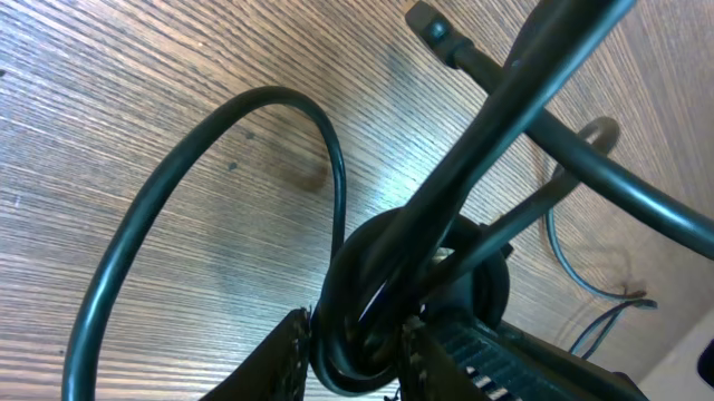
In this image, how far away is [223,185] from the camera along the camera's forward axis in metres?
0.151

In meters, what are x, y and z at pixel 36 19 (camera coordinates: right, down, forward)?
(-0.093, -0.053, 0.103)

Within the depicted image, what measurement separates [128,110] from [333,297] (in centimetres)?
9.7

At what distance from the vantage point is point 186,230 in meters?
0.153

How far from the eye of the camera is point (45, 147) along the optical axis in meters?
0.118

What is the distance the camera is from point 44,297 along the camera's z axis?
0.141 m

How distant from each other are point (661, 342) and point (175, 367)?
30.10 inches

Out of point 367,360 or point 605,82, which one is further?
point 605,82

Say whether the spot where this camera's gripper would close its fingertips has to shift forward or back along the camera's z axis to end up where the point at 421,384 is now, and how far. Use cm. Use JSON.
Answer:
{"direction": "back", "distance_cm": 2.7}

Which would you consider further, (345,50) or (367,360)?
(345,50)

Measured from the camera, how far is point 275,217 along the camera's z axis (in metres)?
0.169

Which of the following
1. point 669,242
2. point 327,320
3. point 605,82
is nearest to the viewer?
point 327,320

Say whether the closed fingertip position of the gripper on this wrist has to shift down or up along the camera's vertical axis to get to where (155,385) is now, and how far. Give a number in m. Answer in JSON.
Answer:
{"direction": "down", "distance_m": 0.062}

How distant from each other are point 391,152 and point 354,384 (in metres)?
0.111

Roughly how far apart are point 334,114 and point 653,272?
473 mm

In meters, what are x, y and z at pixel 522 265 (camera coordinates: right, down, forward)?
(0.132, 0.051, 0.290)

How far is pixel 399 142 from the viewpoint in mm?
180

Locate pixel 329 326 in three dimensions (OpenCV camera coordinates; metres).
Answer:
(-0.007, 0.032, 0.093)

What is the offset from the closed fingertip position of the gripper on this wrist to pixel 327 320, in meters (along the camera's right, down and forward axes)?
(-0.007, -0.003, -0.002)

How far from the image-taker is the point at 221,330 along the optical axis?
0.187m

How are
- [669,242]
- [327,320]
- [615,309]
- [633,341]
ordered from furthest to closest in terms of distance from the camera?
[633,341] > [615,309] > [669,242] > [327,320]

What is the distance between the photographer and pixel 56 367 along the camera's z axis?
0.512ft

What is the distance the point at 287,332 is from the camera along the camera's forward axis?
0.256 feet

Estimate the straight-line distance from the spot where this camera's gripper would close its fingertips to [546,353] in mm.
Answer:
68

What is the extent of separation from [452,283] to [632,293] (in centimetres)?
45.6

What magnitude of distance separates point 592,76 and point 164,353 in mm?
287

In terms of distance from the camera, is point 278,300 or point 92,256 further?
point 278,300
